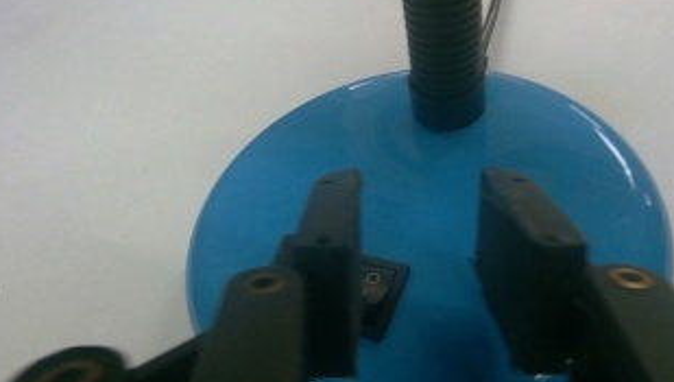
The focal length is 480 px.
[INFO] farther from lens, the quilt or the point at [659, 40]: No quilt visible
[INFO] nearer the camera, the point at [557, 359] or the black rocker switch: The point at [557, 359]
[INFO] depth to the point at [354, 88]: 17.4 cm
